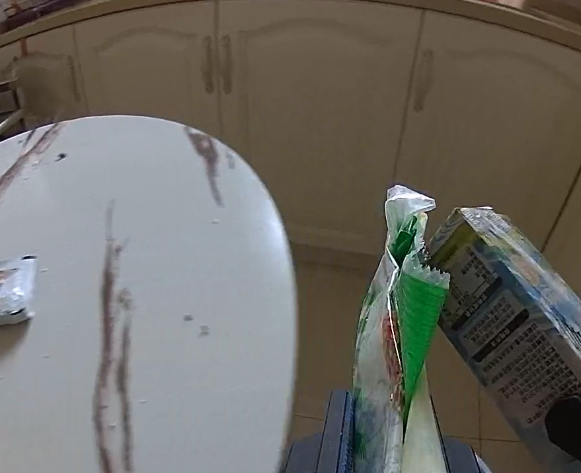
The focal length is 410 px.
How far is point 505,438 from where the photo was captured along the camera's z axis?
74.5 cm

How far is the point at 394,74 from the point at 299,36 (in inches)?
8.11

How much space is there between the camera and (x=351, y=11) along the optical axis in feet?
2.376

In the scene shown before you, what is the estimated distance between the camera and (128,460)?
5.59 inches

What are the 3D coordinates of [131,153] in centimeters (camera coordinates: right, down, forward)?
(-13.6, -7.3, 33.5)

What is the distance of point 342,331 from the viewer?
99.6 cm

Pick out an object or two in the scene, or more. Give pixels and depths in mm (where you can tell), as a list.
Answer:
- carton (535,337): 132 mm
- round white table (112,368): 176 mm
- green-and-white plastic food bag (393,343)

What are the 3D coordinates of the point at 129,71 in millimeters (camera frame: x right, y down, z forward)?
(-400, -402, 907)

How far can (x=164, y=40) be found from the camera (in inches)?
33.17

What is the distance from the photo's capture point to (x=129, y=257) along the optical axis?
0.234m

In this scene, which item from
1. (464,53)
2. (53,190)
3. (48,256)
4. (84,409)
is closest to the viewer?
(84,409)

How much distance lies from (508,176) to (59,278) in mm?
890

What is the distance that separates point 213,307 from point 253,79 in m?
0.763

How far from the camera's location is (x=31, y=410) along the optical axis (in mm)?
159

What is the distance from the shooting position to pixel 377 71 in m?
0.788

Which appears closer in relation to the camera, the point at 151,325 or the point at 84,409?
the point at 84,409

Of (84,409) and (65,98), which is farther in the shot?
(65,98)

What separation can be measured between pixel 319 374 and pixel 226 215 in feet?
2.404
